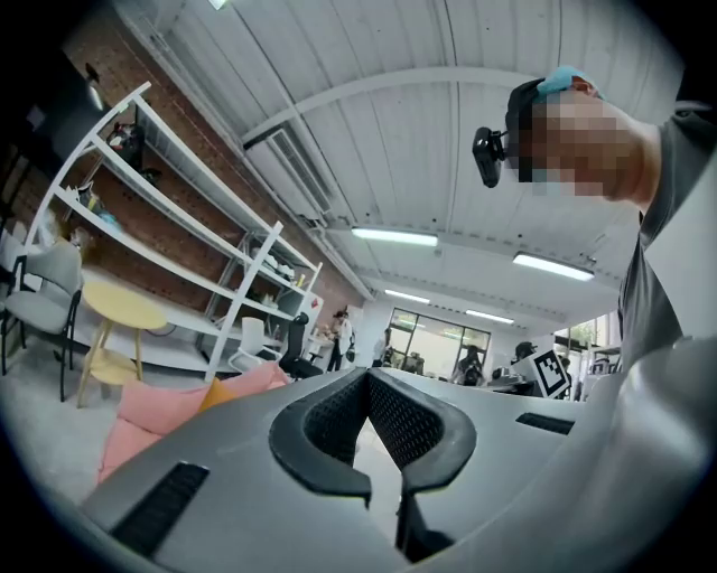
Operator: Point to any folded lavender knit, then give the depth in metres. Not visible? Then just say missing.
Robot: missing
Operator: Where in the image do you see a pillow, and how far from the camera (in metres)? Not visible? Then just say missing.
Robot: (221, 392), 0.49 metres
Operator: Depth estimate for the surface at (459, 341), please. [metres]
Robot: 5.02
